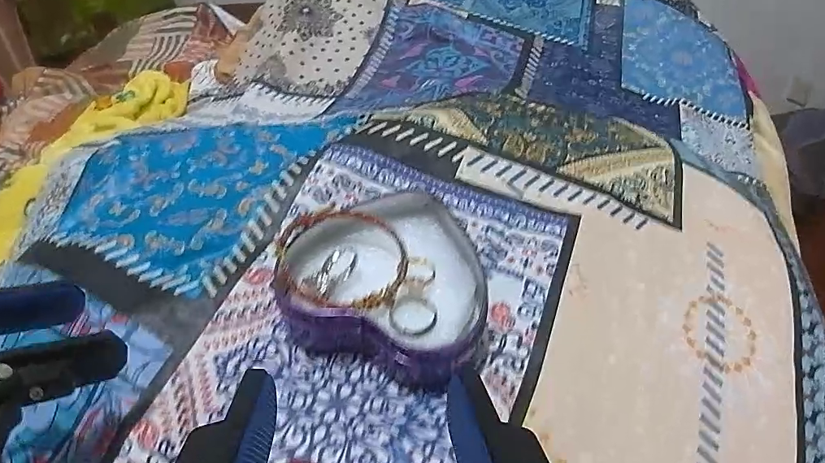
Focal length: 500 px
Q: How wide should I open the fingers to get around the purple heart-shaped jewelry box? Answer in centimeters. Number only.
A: 10.4
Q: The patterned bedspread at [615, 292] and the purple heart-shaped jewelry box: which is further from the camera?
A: patterned bedspread
